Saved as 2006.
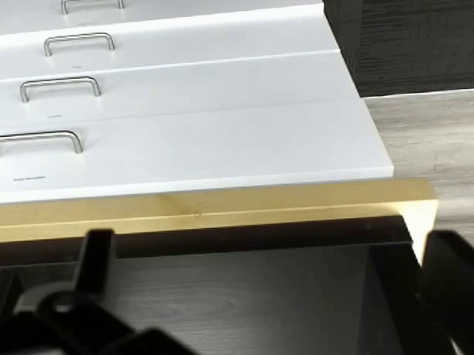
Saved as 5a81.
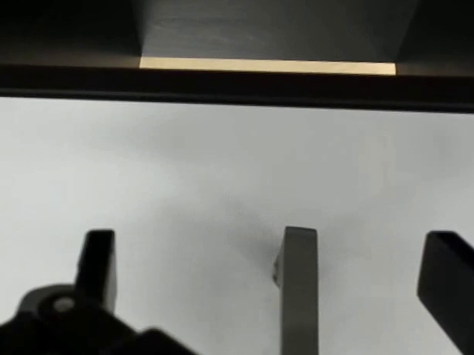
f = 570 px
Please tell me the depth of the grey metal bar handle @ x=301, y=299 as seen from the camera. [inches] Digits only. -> 7.5
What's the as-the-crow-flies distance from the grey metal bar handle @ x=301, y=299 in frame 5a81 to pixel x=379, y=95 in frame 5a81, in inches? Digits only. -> 4.6
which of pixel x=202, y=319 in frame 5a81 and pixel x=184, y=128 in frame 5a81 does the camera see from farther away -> pixel x=184, y=128 in frame 5a81
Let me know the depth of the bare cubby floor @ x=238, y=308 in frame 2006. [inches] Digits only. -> 23.0
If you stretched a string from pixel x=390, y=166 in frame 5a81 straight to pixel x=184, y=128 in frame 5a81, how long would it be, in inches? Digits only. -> 3.6
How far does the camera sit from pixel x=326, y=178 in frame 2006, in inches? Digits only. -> 23.5
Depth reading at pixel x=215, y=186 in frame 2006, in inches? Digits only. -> 23.5
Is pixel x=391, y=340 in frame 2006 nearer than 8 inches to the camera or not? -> no
